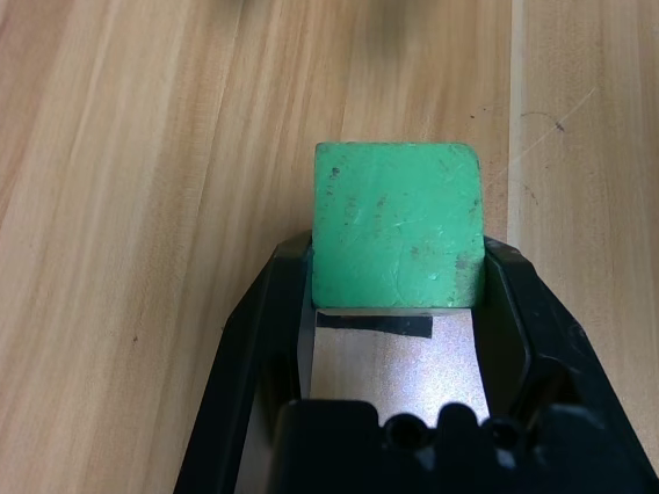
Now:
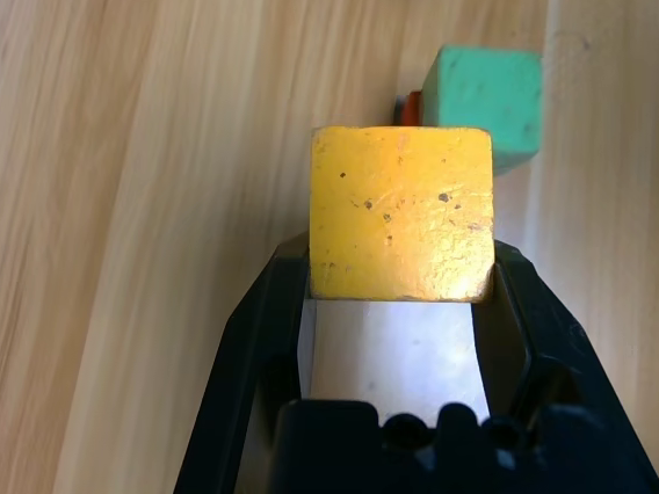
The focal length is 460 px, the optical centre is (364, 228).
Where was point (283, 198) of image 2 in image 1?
[190, 335]
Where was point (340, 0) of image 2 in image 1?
[266, 87]
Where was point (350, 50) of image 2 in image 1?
[278, 144]
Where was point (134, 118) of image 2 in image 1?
[2, 239]
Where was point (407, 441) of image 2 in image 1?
on the gripper
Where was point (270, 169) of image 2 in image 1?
[175, 297]
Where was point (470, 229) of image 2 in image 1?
moved
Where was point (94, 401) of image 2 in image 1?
out of view
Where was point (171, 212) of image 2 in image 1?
[40, 361]
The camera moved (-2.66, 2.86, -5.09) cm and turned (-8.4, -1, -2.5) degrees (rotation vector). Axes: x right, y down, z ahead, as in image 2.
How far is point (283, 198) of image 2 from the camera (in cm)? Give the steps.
In image 1: (190, 335)
Lens distortion: small
Corrected for the turn = (190, 335) rotated by (8.4, 1, 2.5) degrees = (200, 258)
Shift in x = 200 - 283 = -83 px
Pixels from centre = 200 - 364 = -164 px
Depth = (focal length · move right - pixels from centre · move ahead) / shift = (460 · (-2.66) - (-164) · (-5.09)) / (-83) = (-1223.6 - 834.76) / (-83) = -2058.36 / (-83) = 24.8 cm
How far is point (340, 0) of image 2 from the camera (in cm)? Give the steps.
In image 1: (266, 87)
Lens distortion: small
Corrected for the turn = (266, 87) rotated by (8.4, 1, 2.5) degrees = (277, 6)
Shift in x = 277 - 340 = -63 px
Pixels from centre = 277 - 364 = -87 px
Depth = (focal length · move right - pixels from centre · move ahead) / shift = (460 · (-2.66) - (-87) · (-5.09)) / (-63) = (-1223.6 - 442.83) / (-63) = -1666.43 / (-63) = 26.5 cm
